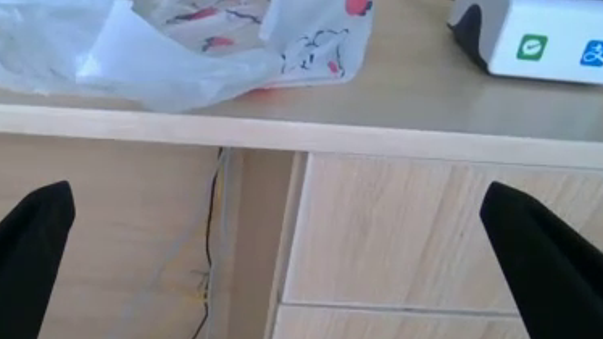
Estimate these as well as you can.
- What's the depth to the surface at x=342, y=147? (in mm) Answer in JSON.
- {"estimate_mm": 314}
- Measure the surface at x=316, y=323 to the surface at x=547, y=31, straight line. (in mm) Answer in JSON.
- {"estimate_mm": 265}
- Depth to the surface at x=50, y=334, please. (in mm) Answer in JSON.
- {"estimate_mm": 1047}
- please estimate depth for the surface at x=87, y=302
(in mm) Answer in JSON.
- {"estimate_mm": 996}
- What depth does the camera see the surface at x=547, y=31 at? (in mm) Answer in JSON.
- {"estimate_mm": 392}
